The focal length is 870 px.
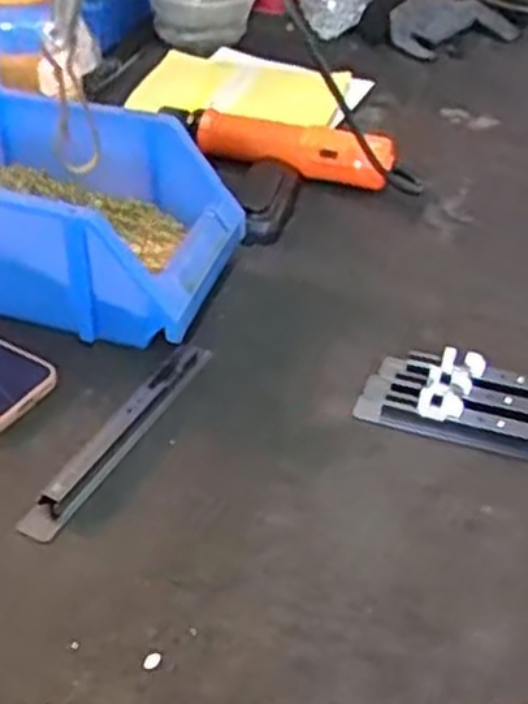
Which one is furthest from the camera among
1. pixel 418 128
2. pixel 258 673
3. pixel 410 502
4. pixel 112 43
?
pixel 112 43

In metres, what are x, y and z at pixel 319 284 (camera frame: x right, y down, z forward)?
(0.043, -0.050, 0.715)

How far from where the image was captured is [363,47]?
3.569ft

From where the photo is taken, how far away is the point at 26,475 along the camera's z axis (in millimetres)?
556

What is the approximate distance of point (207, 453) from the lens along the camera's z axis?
22.78 inches

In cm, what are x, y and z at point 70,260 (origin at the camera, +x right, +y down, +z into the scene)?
(-13.8, -6.2, 62.7)

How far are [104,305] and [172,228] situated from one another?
11.6cm

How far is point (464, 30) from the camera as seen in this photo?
1087 mm

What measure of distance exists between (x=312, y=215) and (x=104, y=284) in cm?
23.6

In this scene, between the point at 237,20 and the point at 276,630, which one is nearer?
the point at 276,630

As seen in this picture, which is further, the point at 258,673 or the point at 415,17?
the point at 415,17

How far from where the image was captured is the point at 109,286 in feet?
2.044

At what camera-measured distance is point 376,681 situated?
0.454 m

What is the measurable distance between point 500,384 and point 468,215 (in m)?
0.237

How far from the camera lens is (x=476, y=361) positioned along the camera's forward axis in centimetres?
63.1

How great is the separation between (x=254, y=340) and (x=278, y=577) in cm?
21.4

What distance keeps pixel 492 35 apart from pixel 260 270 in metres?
0.510

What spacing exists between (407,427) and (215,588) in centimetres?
18.8

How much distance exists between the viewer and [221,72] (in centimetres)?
100.1

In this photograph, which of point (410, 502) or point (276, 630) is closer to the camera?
point (276, 630)

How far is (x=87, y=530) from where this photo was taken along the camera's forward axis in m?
0.528

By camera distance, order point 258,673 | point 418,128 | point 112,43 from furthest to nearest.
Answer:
point 112,43 > point 418,128 > point 258,673

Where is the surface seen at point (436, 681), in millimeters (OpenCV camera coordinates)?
(93, 177, 452)
